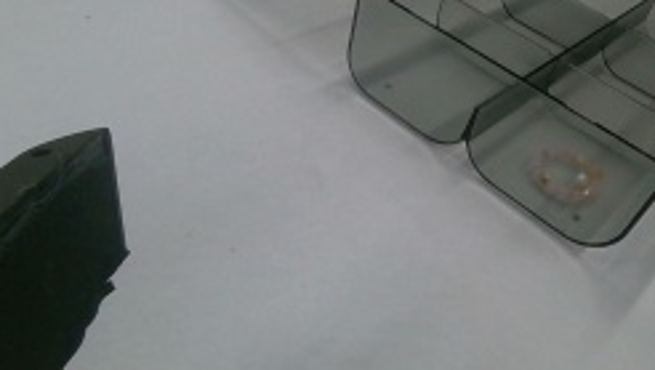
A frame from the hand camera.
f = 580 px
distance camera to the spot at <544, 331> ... 16.9cm.
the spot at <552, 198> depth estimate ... 19.5cm.
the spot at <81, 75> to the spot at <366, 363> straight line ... 14.8cm.
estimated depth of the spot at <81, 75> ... 21.6cm.
